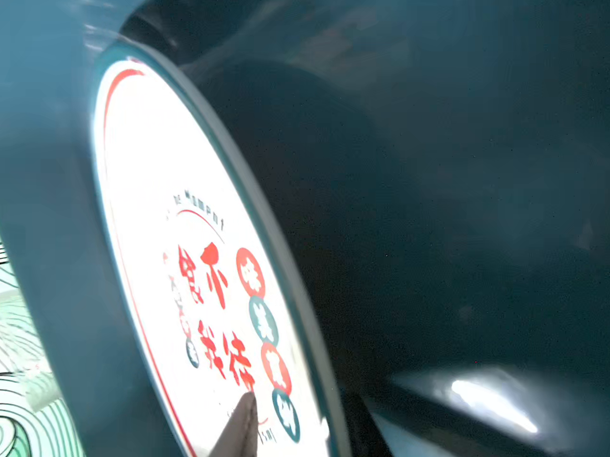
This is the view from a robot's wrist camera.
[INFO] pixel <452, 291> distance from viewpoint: 3in
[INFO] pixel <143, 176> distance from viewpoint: 6in
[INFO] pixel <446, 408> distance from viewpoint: 3in
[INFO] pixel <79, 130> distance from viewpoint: 7in
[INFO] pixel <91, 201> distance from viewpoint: 8in
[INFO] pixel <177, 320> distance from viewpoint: 7in
